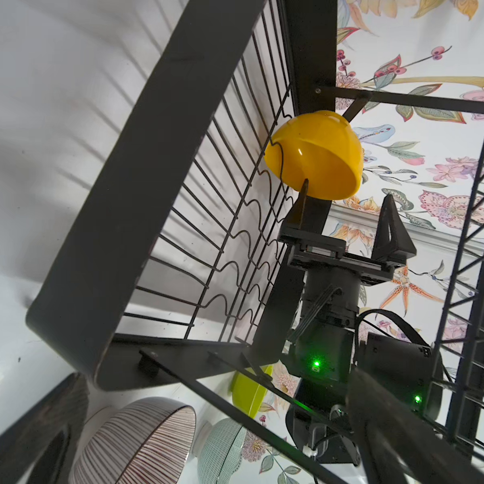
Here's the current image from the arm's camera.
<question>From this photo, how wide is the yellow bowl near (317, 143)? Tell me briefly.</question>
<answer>To grasp the yellow bowl near (317, 143), the gripper must open about 9.1 cm.</answer>
